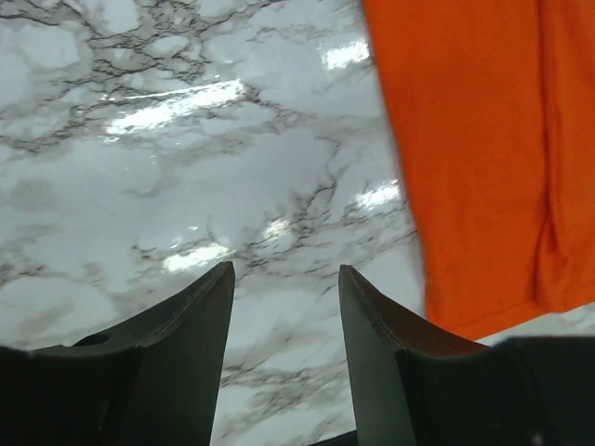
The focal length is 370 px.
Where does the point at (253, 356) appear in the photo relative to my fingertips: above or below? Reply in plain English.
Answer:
The point at (253, 356) appears below the fingertips in the photo.
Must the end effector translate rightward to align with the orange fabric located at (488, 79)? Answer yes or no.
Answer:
yes
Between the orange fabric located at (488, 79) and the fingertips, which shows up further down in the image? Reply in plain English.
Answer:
The fingertips are further down in the image.
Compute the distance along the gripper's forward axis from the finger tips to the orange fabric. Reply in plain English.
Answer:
0.15 m.
